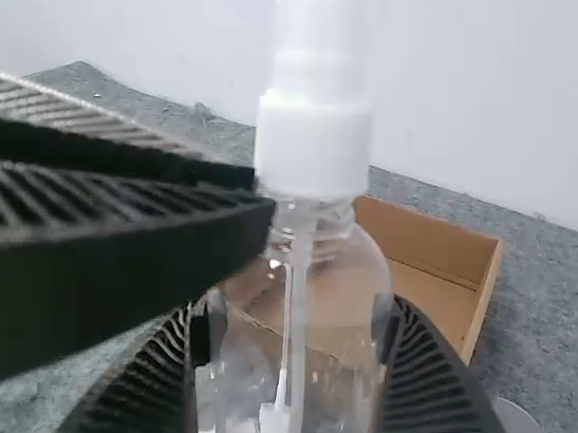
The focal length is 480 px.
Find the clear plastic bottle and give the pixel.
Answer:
(313, 269)

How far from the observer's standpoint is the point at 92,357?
0.292m

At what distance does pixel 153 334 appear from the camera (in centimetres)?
10.4

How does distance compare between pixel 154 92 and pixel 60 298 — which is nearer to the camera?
pixel 60 298

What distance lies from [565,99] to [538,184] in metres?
0.082

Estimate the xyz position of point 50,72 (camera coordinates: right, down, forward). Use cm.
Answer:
(-33.9, -20.5, 68.8)

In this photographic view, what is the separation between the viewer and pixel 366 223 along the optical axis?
0.376 meters

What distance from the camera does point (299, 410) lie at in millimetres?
103

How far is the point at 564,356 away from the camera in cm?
31.2

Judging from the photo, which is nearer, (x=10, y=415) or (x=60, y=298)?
(x=60, y=298)

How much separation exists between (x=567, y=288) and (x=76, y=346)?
401 mm

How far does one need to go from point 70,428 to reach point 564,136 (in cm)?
44.7

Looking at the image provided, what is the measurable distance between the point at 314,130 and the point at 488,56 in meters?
0.398

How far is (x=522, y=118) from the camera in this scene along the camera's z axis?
0.424 meters

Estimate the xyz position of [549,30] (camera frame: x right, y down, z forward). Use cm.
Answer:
(21.4, -15.3, 38.1)

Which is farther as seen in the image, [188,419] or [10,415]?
[10,415]

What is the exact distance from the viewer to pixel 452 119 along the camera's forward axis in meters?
0.458

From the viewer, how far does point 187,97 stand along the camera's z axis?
0.629 meters
